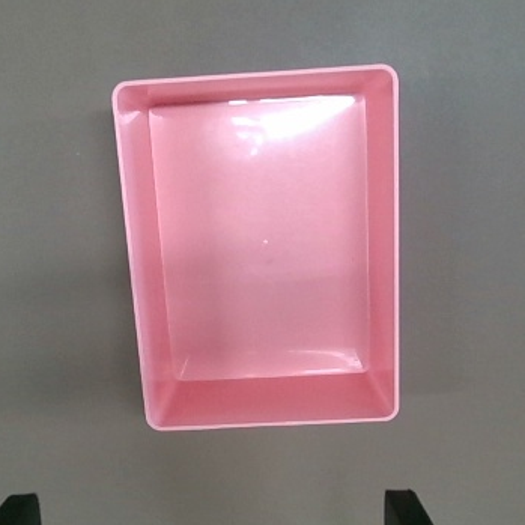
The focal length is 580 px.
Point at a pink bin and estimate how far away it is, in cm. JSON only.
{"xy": [259, 178], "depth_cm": 60.0}
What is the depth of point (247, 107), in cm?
58.3
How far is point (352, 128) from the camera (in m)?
0.585
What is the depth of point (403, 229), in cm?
60.7
